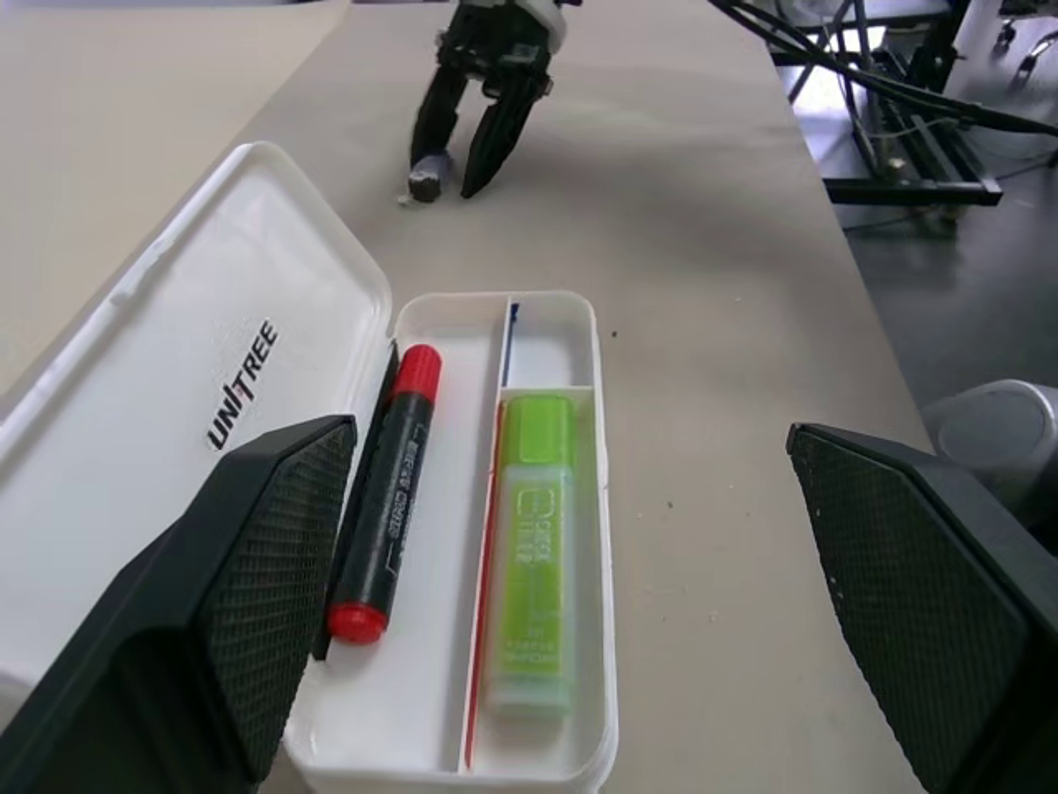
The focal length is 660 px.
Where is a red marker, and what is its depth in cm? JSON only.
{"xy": [382, 495], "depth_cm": 20.1}
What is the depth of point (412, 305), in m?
0.273
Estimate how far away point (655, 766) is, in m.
0.155
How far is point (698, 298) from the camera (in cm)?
28.7
